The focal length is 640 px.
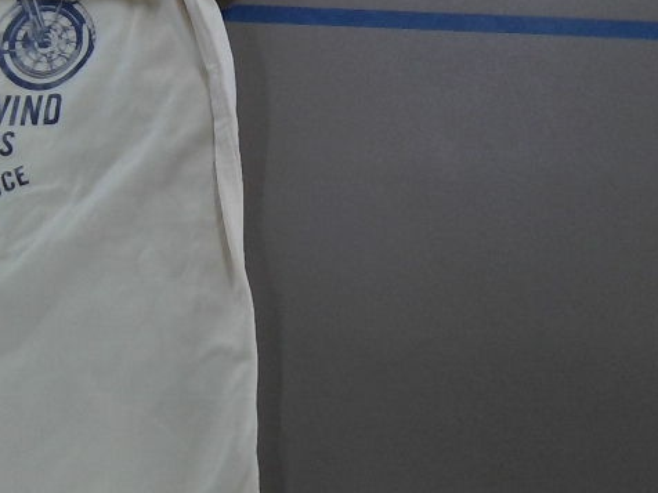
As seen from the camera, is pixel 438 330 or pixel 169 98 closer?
pixel 438 330

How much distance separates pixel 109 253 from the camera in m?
0.29

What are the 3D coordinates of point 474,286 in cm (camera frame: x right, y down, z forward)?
(6.6, 1.8, 29.0)

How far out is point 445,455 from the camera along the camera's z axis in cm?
27.3

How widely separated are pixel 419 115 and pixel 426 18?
0.05 meters

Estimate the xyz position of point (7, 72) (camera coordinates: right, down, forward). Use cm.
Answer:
(-16.1, -8.7, 32.1)

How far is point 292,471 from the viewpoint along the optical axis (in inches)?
10.74

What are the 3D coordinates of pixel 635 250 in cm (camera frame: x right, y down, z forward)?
(14.1, 0.2, 29.3)

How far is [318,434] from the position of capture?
276mm

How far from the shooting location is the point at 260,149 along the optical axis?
0.31 m

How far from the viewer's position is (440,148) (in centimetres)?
30.7

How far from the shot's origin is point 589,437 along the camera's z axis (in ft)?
0.90

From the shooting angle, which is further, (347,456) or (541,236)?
(541,236)

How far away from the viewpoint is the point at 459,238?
11.66 inches

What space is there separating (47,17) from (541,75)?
251mm

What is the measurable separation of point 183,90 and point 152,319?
0.370 feet

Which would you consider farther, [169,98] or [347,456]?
[169,98]

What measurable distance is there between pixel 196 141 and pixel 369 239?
0.10m

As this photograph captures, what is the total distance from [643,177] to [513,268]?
0.08 m

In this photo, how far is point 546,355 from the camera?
28.2cm

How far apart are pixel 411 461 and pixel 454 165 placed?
0.450ft
